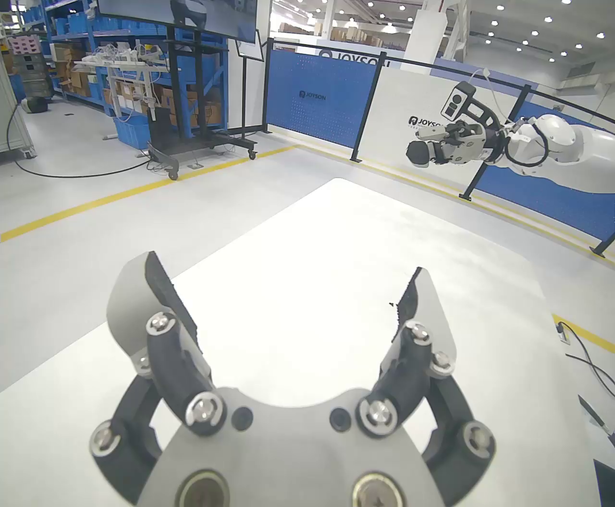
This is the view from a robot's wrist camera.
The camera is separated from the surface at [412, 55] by 148.5 in.
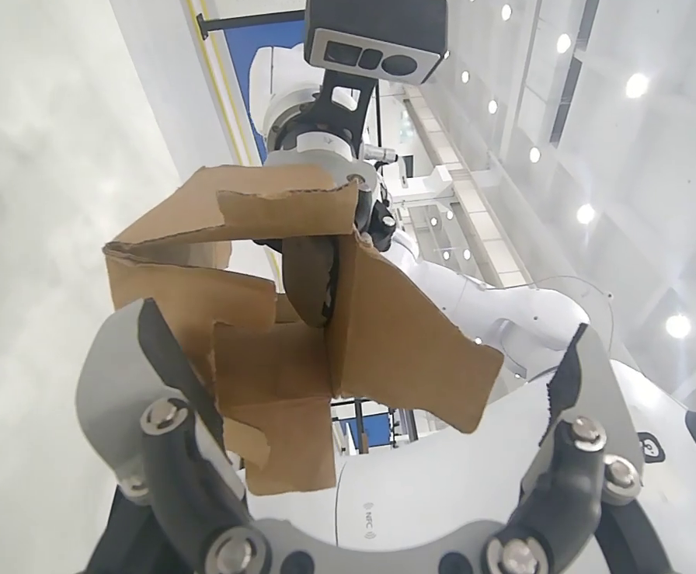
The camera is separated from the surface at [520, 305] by 21.6 in.
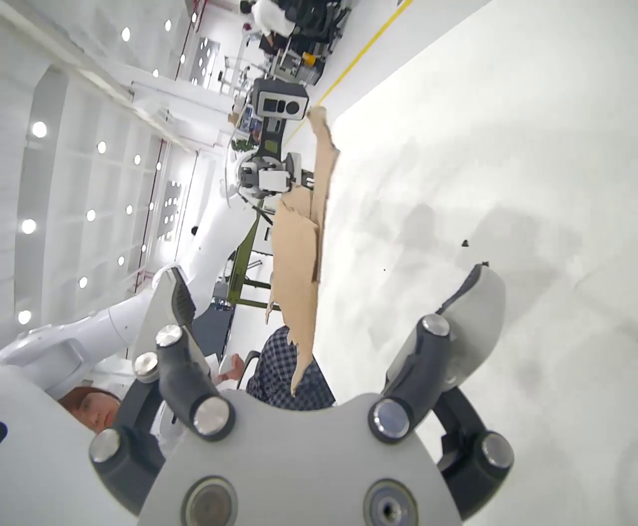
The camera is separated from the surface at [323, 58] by 111.3 in.
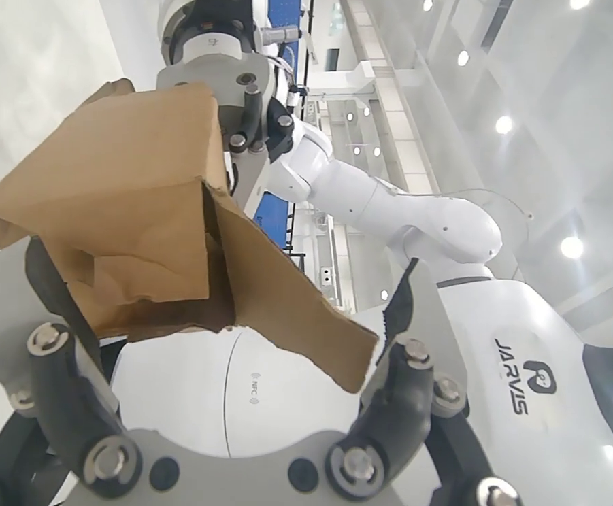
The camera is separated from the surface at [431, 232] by 21.1 in.
